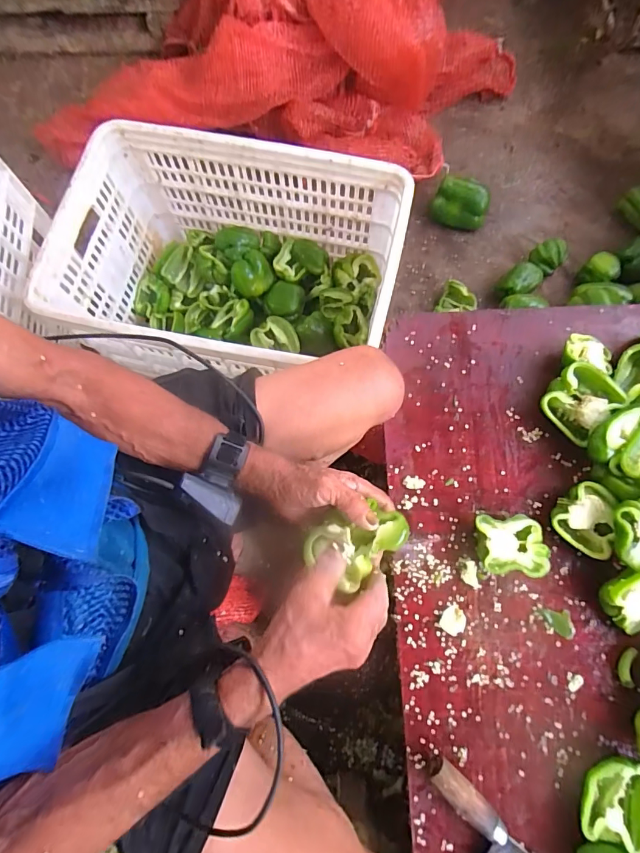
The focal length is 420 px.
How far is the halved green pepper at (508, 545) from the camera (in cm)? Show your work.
Edge pixels: (475, 548), (549, 548)
True span: about 8.7 cm
Apparent span = 549 - 475 = 74 px
Distance = focal length * true span / apparent span = 420 * 8.7 / 74 = 49.4 cm
